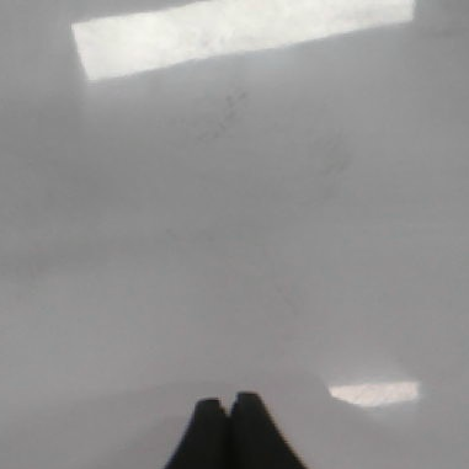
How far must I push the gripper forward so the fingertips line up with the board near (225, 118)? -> 4.9 cm.
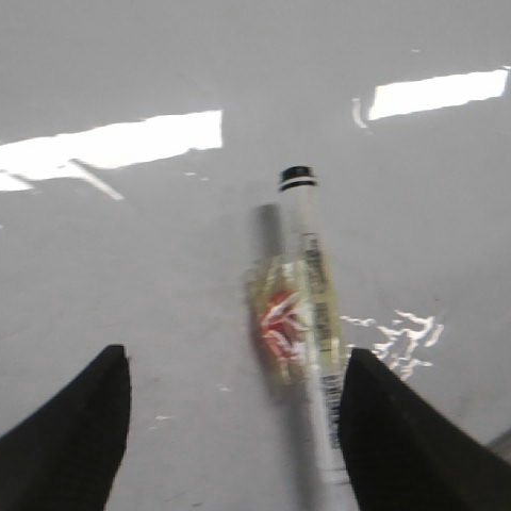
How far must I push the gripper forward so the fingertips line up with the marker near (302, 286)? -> 7.2 cm.
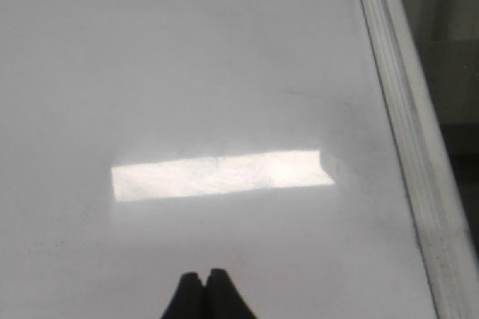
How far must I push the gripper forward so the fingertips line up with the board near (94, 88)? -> 13.5 cm.
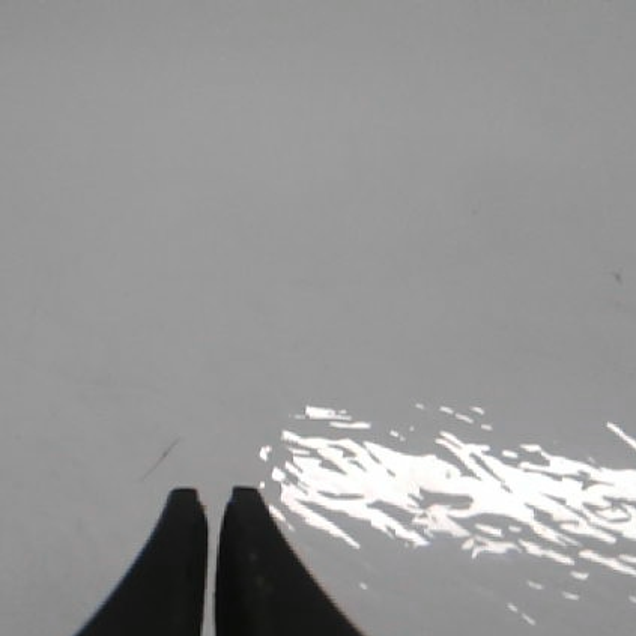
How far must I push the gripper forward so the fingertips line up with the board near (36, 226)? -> 17.9 cm.
